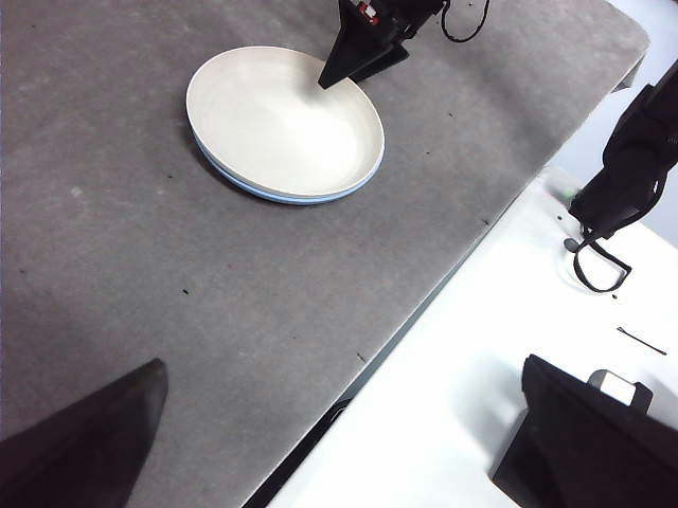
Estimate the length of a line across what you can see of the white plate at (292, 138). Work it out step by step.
True size ≈ 20.2 cm
Edge pixels: (201, 66), (368, 179)
Size in the image = √((368 − 201)² + (179 − 66)²) = 202 px
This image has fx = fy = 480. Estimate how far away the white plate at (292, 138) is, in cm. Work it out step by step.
Depth = focal length × true size ÷ size in the image = 480 × 20.2 ÷ 202 = 48.0 cm
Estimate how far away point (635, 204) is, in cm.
48.2
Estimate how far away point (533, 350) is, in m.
0.454
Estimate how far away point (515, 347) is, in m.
0.451
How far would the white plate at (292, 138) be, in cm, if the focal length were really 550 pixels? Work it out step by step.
Depth = focal length × true size ÷ size in the image = 550 × 20.2 ÷ 202 = 55.0 cm
